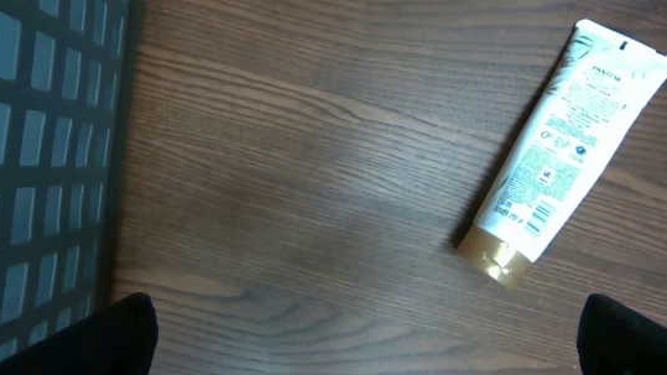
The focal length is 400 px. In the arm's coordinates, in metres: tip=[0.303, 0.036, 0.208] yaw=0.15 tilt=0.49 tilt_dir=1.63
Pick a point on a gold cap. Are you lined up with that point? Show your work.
Gold cap: pixel (491, 255)
Where the gripper would land: (345, 227)
Error right in the image ≈ 0.098 m
Error up in the image ≈ -0.014 m
Image right, in the arm's axes = (cos(yaw), sin(yaw)) = (cos(0.15), sin(0.15)) = (0.989, 0.149)
Image up, in the arm's axes = (-sin(yaw), cos(yaw)) = (-0.149, 0.989)
Move = error right · image right + error up · image up = 0.098 · (0.989, 0.149) + (-0.014) · (-0.149, 0.989) = (0.099, 0.001) m
Target = tip + move = (0.303, 0.036) + (0.099, 0.001) = (0.402, 0.037) m
Distance to move = √(0.099² + 0.001²) = 0.099 m
Lined up (within 0.02 m)? 0.099 ≥ 0.02, so no
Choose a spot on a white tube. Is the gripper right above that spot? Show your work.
White tube: pixel (613, 72)
Where the gripper would land: (345, 227)
Error right in the image ≈ 0.191 m
Error up in the image ≈ 0.116 m
Image right, in the arm's axes = (cos(yaw), sin(yaw)) = (cos(0.15), sin(0.15)) = (0.989, 0.149)
Image up, in the arm's axes = (-sin(yaw), cos(yaw)) = (-0.149, 0.989)
Move = error right · image right + error up · image up = 0.191 · (0.989, 0.149) + 0.116 · (-0.149, 0.989) = (0.172, 0.143) m
Target = tip + move = (0.303, 0.036) + (0.172, 0.143) = (0.475, 0.179) m
Distance to move = √(0.172² + 0.143²) = 0.224 m
Lined up (within 0.02 m)? 0.224 ≥ 0.02, so no
